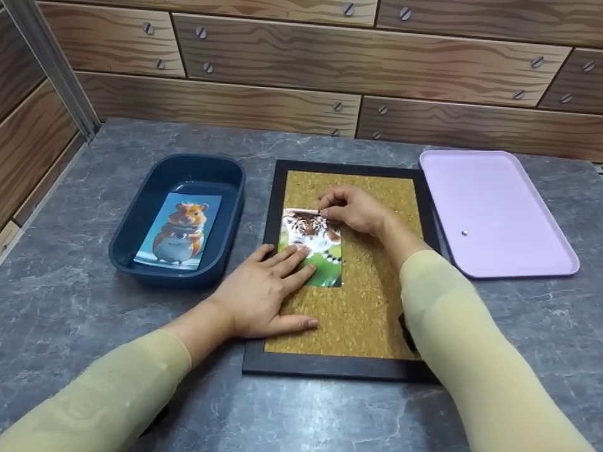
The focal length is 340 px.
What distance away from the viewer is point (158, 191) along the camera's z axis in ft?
2.005

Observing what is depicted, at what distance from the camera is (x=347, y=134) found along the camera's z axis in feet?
2.491

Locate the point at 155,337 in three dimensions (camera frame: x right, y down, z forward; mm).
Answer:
(-159, 122, 387)

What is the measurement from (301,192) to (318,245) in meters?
0.121

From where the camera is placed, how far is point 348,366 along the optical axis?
46.4cm

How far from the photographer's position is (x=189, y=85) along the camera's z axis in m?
0.705

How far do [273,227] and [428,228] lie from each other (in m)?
0.276

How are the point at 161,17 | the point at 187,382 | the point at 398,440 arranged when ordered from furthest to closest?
1. the point at 161,17
2. the point at 187,382
3. the point at 398,440

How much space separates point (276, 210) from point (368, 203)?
6.71 inches

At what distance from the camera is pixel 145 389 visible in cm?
34.3

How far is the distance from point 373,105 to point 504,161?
30.3 centimetres

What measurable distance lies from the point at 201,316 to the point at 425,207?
432mm

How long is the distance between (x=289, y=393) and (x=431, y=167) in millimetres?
502

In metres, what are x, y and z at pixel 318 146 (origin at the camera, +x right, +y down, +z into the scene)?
(0.038, -0.176, 0.742)

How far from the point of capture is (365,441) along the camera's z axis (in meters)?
0.422

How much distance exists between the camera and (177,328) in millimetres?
406

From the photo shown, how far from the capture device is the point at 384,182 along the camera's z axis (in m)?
0.661

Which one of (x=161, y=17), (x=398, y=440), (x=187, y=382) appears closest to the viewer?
(x=398, y=440)

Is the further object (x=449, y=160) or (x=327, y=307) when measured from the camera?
(x=449, y=160)

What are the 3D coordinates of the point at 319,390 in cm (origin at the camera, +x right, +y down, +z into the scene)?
(2.4, 21.8, 45.5)

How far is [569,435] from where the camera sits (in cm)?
27.6

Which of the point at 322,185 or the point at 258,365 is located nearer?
the point at 258,365

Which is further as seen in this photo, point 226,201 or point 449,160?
point 449,160
